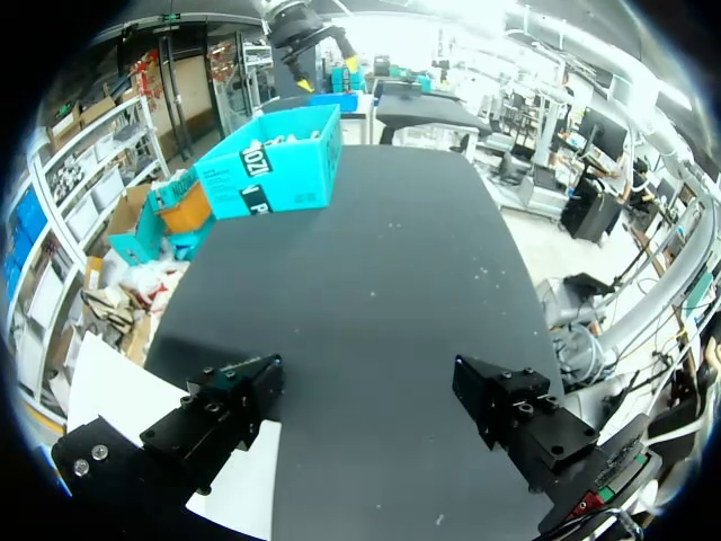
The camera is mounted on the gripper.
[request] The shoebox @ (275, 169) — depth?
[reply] 40.7 cm
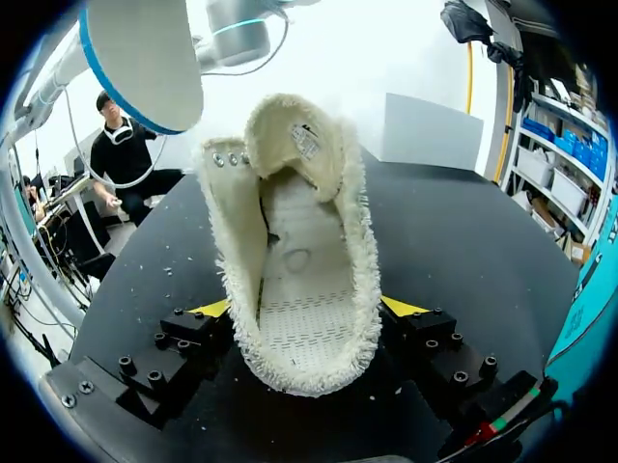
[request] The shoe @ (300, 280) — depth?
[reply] 13.0 cm
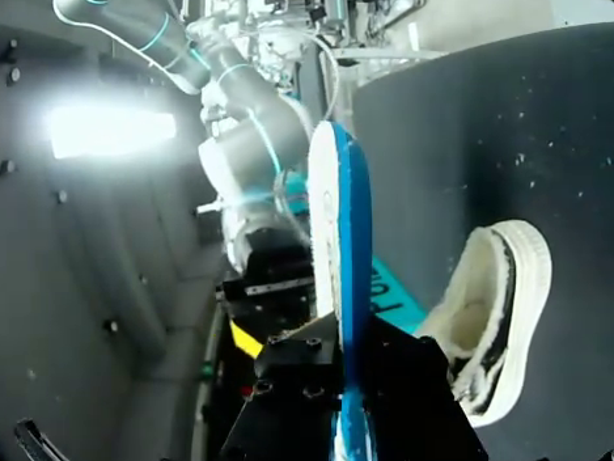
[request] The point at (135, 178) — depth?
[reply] 303.0 cm
